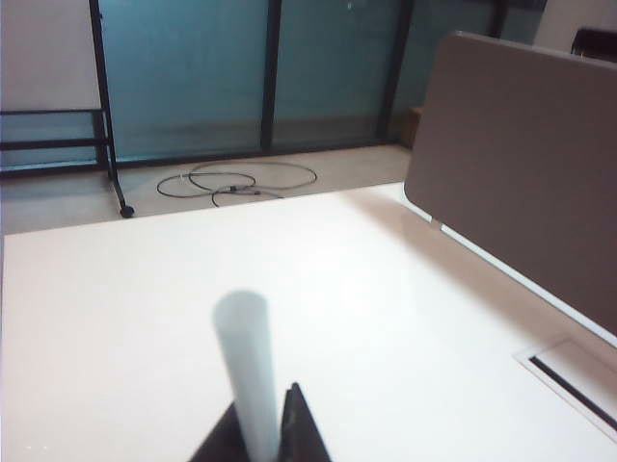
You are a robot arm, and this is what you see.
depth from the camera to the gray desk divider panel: 26.4 inches
